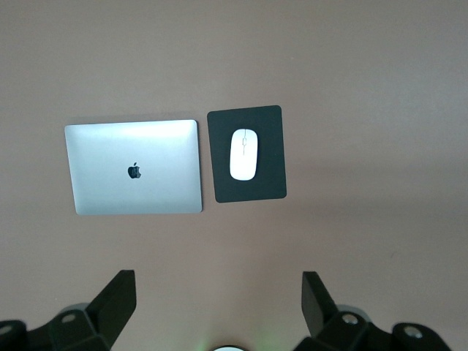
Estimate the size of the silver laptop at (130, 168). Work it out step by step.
True size ≈ 30.2 cm
Edge pixels: (70, 171), (199, 165)
Apparent size = √((199 - 70)² + (171 - 165)²) = 129 px
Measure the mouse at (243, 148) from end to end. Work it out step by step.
True size ≈ 11.3 cm
Edge pixels: (242, 180), (245, 129)
Apparent size = √((245 - 242)² + (180 - 129)²) = 51 px
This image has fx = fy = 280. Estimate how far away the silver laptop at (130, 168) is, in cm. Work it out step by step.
Depth = focal length · true size / apparent size = 280 · 30.2 / 129 = 65.6 cm
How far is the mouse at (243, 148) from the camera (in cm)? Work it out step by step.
Depth = focal length · true size / apparent size = 280 · 11.3 / 51 = 62.0 cm
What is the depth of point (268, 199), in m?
0.653
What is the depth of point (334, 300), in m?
0.690
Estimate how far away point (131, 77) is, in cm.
61.8
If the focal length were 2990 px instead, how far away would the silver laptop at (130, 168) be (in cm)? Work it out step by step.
Depth = focal length · true size / apparent size = 2990 · 30.2 / 129 = 700.0 cm
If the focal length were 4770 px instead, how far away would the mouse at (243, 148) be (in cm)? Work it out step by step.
Depth = focal length · true size / apparent size = 4770 · 11.3 / 51 = 1056.9 cm
